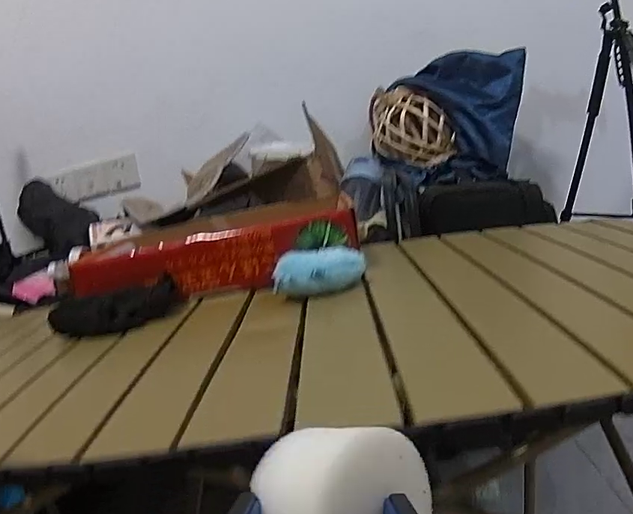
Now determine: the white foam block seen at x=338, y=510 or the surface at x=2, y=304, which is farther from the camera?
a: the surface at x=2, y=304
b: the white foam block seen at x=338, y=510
a
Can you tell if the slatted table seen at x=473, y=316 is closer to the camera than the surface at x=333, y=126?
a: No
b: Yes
b
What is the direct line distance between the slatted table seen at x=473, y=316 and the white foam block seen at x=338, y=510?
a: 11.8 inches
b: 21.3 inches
a
